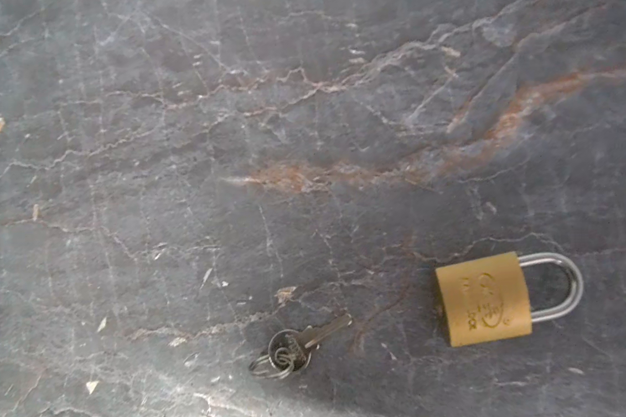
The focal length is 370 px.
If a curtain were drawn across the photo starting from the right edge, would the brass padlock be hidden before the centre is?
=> yes
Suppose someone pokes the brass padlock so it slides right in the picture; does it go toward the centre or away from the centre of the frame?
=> away from the centre
